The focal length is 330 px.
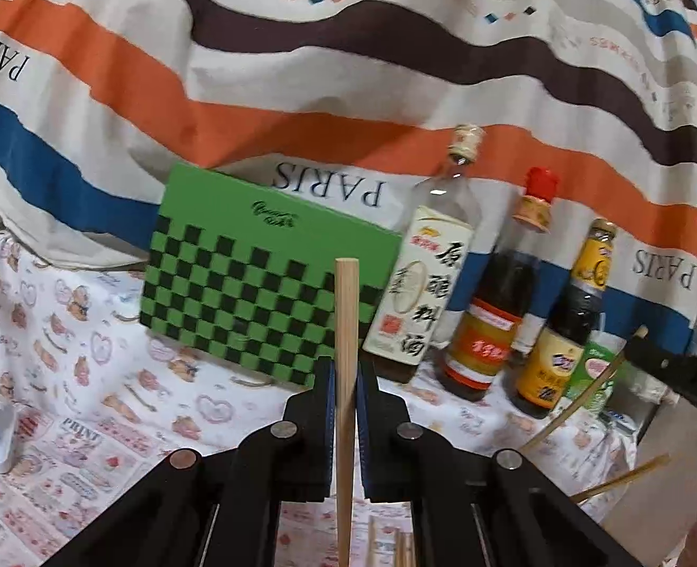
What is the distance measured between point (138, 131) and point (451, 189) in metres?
0.300

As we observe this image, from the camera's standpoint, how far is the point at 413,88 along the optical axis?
0.973ft

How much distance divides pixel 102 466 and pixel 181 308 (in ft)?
0.605

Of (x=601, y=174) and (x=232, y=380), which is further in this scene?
(x=601, y=174)

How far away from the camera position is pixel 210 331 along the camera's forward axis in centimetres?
22.9

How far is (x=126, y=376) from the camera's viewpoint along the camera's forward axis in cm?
25.1

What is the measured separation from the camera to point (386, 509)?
305 millimetres

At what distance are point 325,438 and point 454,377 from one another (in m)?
0.282

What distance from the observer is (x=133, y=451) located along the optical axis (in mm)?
241

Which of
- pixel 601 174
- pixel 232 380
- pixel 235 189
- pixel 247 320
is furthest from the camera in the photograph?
pixel 601 174

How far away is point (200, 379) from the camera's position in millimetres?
258

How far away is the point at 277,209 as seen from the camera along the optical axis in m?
0.210

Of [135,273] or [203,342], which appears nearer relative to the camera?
[203,342]

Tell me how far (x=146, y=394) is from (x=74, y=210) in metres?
0.201

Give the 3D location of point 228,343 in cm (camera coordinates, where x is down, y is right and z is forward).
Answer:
(4.6, -9.1, 23.2)

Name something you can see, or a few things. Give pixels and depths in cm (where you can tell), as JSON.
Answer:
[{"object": "wooden chopstick", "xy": [345, 311]}, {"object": "striped cloth", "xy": [342, 61], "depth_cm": 24.2}, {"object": "green checkered box", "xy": [258, 289], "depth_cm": 22.3}]

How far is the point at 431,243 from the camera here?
277mm

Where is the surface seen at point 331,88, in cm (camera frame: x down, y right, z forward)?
(-17.6, -1.5, 25.7)
